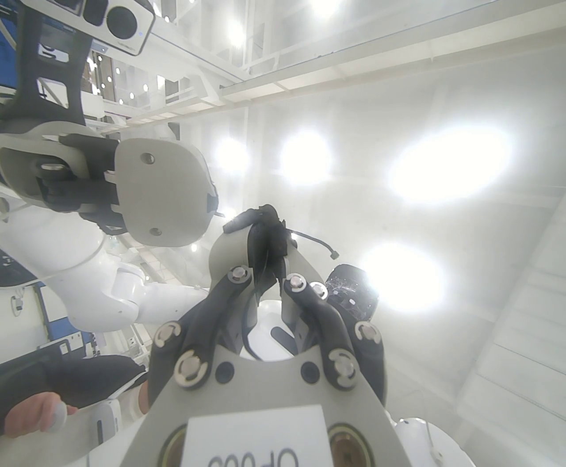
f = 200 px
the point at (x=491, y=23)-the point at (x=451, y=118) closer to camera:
the point at (x=491, y=23)
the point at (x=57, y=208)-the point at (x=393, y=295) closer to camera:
the point at (x=57, y=208)
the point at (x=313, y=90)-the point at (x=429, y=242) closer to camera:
the point at (x=429, y=242)
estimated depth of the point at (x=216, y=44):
4.55 meters
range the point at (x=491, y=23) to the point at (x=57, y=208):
4.28 meters
